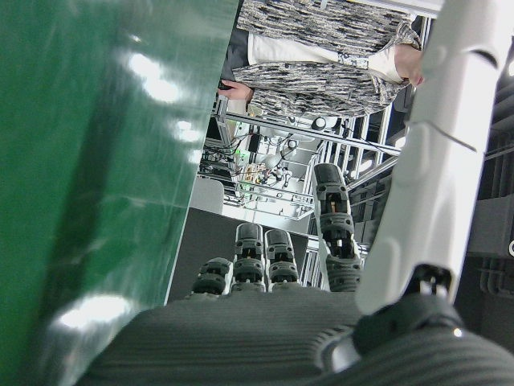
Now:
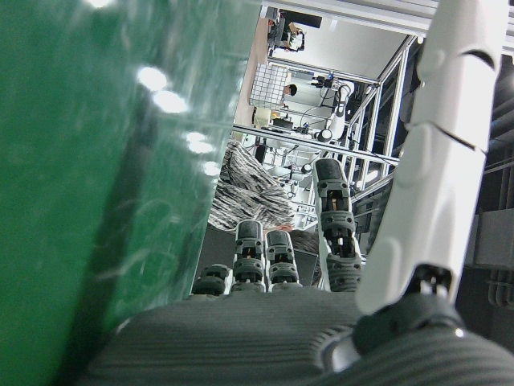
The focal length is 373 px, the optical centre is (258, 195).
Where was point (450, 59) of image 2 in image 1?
moved
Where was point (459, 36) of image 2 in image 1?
moved
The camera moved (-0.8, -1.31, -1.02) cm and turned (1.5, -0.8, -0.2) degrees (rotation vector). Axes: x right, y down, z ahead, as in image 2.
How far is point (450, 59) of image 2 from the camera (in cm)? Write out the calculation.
Match in image 1: it moved, so can't triangulate
Depth ~ 7.5 cm
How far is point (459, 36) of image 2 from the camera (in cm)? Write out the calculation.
Match in image 1: it moved, so can't triangulate
Depth ~ 7.5 cm
